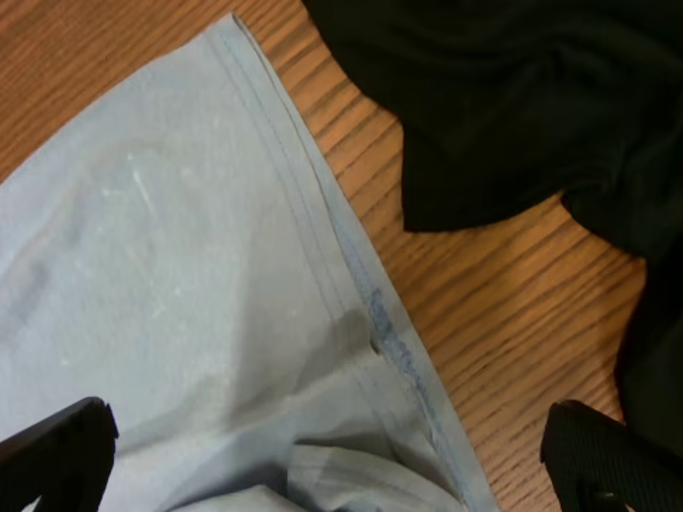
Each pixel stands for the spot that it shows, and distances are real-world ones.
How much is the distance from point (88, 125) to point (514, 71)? 18.3 cm
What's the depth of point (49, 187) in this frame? 20.5 cm
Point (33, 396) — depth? 20.8 cm
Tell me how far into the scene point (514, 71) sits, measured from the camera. 17.9 cm
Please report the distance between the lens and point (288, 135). 20.3 cm
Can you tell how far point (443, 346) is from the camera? 20.6 cm
